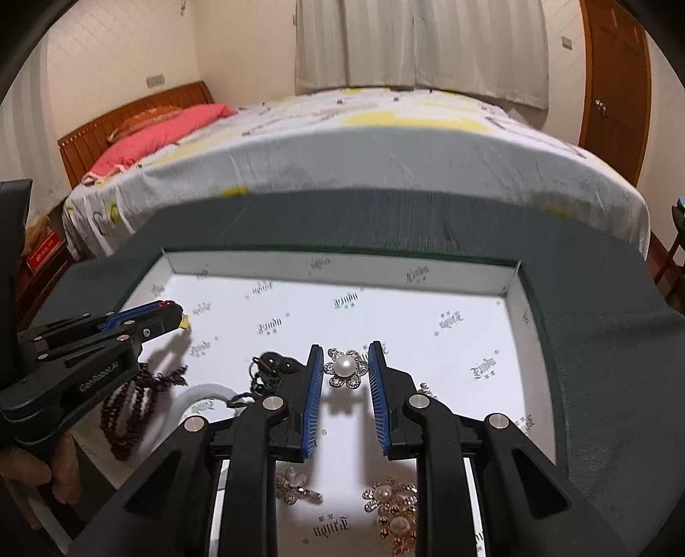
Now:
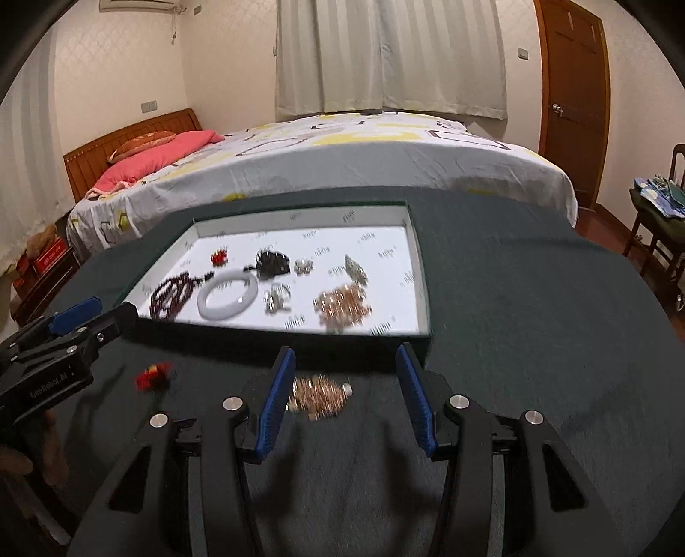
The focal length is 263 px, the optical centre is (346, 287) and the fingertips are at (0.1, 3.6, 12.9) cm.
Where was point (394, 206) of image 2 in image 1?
[496, 266]
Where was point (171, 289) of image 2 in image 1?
[127, 392]
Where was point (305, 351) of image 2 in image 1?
out of view
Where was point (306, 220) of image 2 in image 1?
[340, 271]
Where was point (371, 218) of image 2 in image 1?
[454, 281]
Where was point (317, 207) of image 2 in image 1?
[363, 254]
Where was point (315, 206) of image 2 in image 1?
[359, 252]
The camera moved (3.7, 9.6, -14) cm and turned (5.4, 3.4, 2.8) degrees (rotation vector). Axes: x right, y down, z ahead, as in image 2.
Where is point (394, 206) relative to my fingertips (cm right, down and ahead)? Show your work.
Match in image 1: (496, 266)
Lens distortion: too large to triangulate
Depth ~ 31.2 cm
Right of the camera ~ 5.9 cm
Down from the camera ~ -10.1 cm
From the fingertips = (right, down, depth) - fingertips = (5.9, -10.1, 31.2) - (0.1, 3.6, 12.9) = (5.8, -13.7, 18.3) cm
If I closed now, would that point be between the fingertips? no
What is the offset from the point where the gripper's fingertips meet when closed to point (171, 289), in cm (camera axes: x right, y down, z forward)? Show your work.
Match in image 1: (127, 392)
Lens distortion: too large to triangulate
Depth ~ 26.0 cm
Right of the camera ~ -20.7 cm
Down from the camera ~ 0.2 cm
From the fingertips = (right, down, depth) - fingertips = (-20.7, 0.2, 26.0) - (0.1, 3.6, 12.9) = (-20.8, -3.4, 13.1) cm
If I closed now, would that point be between the fingertips? no
